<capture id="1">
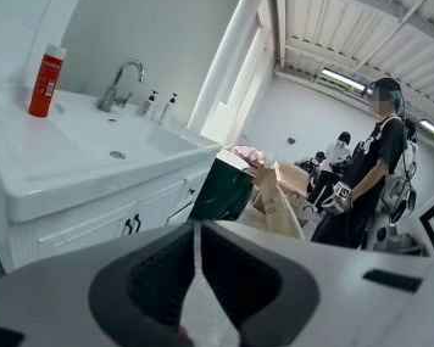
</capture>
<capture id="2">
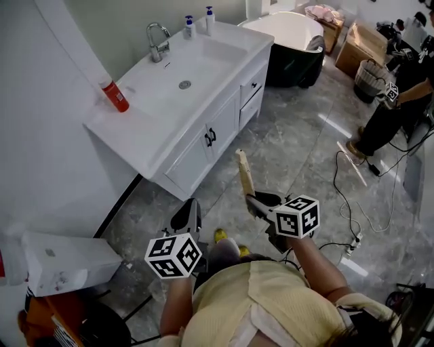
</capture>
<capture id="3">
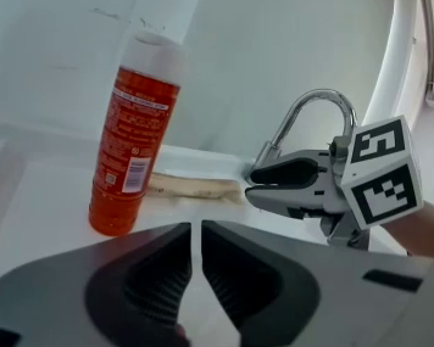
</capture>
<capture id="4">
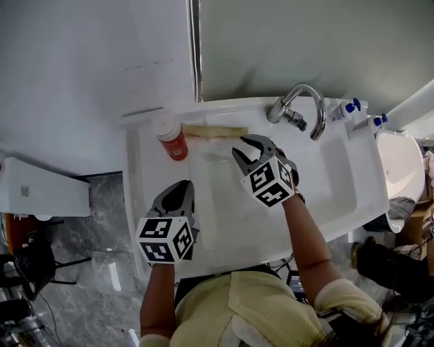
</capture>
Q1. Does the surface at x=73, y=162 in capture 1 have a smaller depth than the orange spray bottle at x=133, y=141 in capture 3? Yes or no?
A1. no

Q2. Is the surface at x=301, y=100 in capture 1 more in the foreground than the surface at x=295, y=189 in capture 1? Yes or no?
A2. no

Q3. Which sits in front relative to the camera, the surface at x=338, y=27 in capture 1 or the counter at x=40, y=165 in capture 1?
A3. the counter at x=40, y=165 in capture 1

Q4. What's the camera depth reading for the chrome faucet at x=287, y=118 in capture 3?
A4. approximately 1.3 feet

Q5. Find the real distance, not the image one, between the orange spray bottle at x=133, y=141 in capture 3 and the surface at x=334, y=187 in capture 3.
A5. approximately 0.7 feet

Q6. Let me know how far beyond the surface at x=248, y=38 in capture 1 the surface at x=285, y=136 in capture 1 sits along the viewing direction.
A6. approximately 8.7 feet

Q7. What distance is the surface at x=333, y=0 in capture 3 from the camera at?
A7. approximately 1.7 feet

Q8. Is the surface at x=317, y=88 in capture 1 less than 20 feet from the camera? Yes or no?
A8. yes

